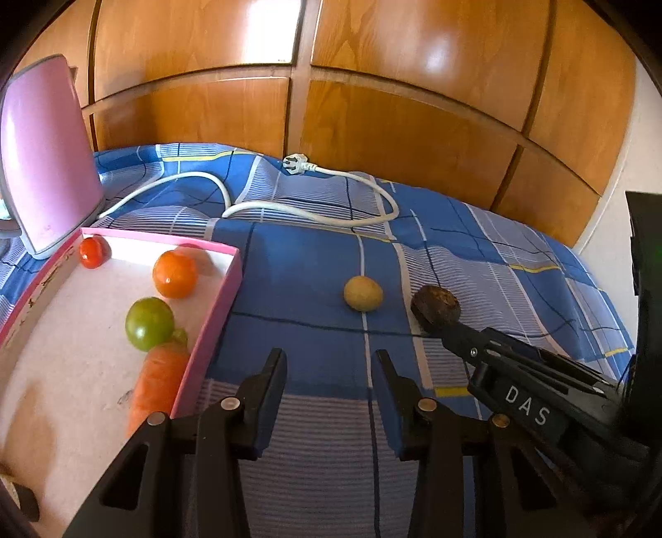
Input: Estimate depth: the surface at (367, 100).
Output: I'd estimate 0.283 meters.
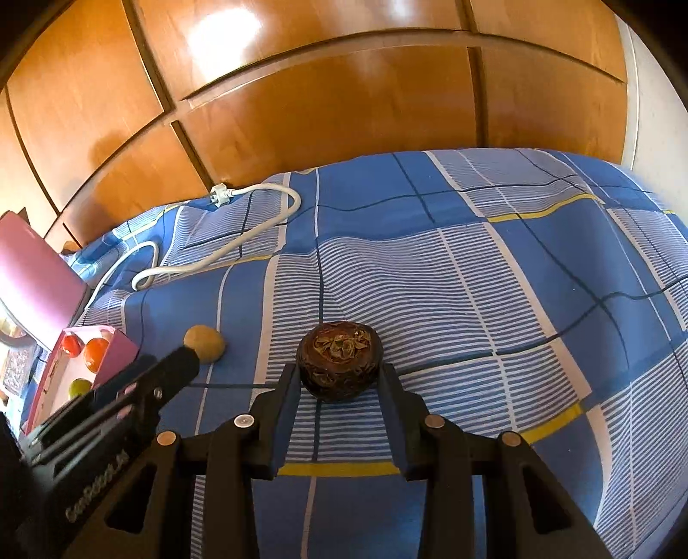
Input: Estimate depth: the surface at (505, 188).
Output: I'd estimate 0.199 meters.
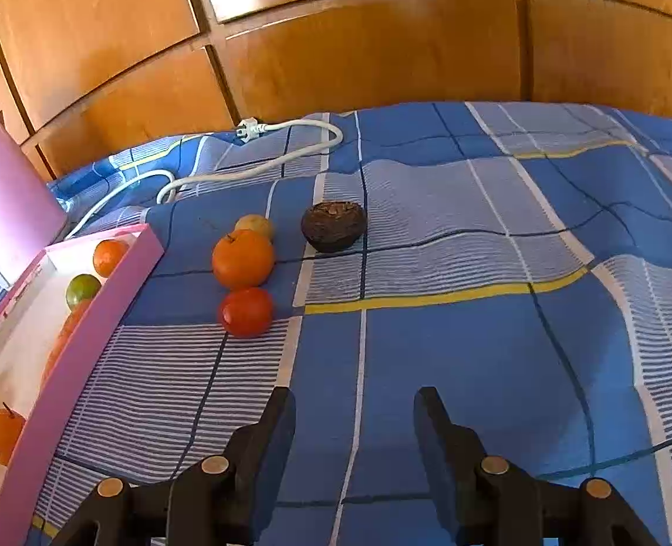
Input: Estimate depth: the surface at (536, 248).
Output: I'd estimate 0.197 meters.
